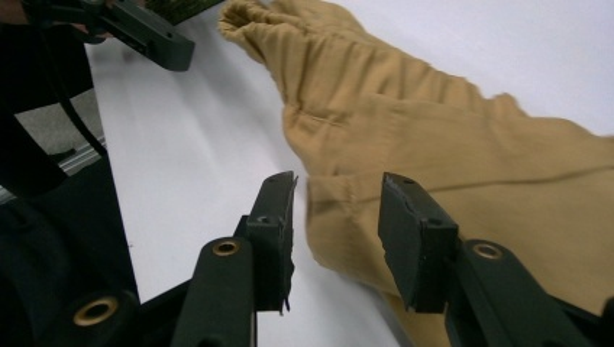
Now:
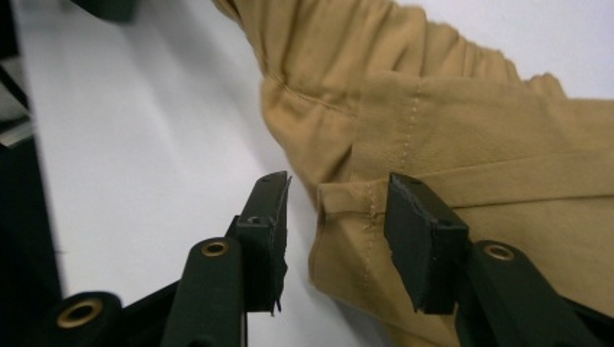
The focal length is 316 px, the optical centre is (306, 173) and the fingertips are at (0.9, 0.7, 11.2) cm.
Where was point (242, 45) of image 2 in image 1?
[267, 82]
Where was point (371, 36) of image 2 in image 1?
[362, 71]
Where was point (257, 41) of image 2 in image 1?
[279, 78]
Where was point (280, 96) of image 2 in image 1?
[297, 118]
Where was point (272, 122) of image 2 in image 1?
[292, 138]
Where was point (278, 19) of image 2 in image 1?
[294, 62]
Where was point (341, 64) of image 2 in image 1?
[340, 92]
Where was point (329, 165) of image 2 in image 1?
[334, 169]
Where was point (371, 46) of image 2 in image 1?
[362, 78]
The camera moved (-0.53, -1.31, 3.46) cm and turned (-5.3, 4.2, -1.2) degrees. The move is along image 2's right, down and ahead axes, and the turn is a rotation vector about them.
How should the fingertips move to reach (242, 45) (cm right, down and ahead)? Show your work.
In image 1: (267, 82)
Lens distortion: small
Without the rotation = (267, 82) rotated by (5.3, -4.2, 1.2) degrees = (244, 47)
Parallax in x = 244 − 242 = 2 px, too small to triangulate
Depth by eye ≈ 19.2 cm
Right of the camera = (x − centre x) × depth / focal length = (242 − 306) × 19.2 / 316 = -3.9 cm
Down from the camera = (y − centre y) × depth / focal length = (45 − 173) × 19.2 / 316 = -7.8 cm
From the fingertips = (right, down, depth) − fingertips = (-3.9, -7.8, 19.2) − (0.9, 0.7, 11.2) = (-4.8, -8.5, 8.0) cm
Would closing now pinch that exact spot? no
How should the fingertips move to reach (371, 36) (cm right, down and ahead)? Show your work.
In image 1: (362, 71)
Lens distortion: small
Without the rotation = (362, 71) rotated by (5.3, -4.2, 1.2) degrees = (342, 40)
Parallax in x = 342 − 371 = -29 px
Pixels from centre = 342 − 306 = 36 px
Depth = (focal length × move right − pixels from centre × move ahead) / parallax = (316 × (-0.53) − 36 × 3.46) / (-29) = (-167.48 − 124.56) / (-29) = -292.04 / (-29) = 10.1 cm
Right of the camera = (x − centre x) × depth / focal length = (371 − 306) × 10.1 / 316 = 2.1 cm
Down from the camera = (y − centre y) × depth / focal length = (36 − 173) × 10.1 / 316 = -4.4 cm
From the fingertips = (right, down, depth) − fingertips = (2.1, -4.4, 10.1) − (0.9, 0.7, 11.2) = (1.2, -5.1, -1.1) cm
Would closing now pinch that exact spot? no
